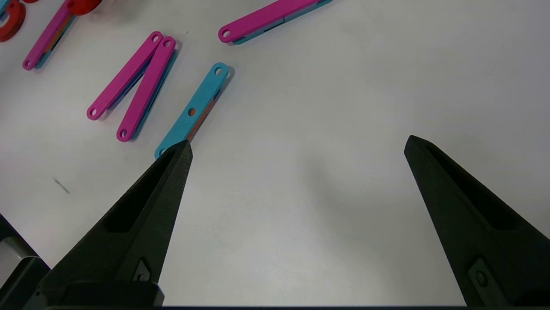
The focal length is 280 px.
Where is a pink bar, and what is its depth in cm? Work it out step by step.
Location: (165, 51)
Opposite edges: (121, 141), (171, 37)
Size in pixels = sqrt((171 - 121)^2 + (141 - 37)^2) = 115 px
Actual size ≈ 12.9 cm
Distance = focal length * actual size / size in pixels = 280 * 12.9 / 115 = 31.4 cm
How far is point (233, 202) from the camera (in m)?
0.26
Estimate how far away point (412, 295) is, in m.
0.20
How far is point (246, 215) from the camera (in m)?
0.25
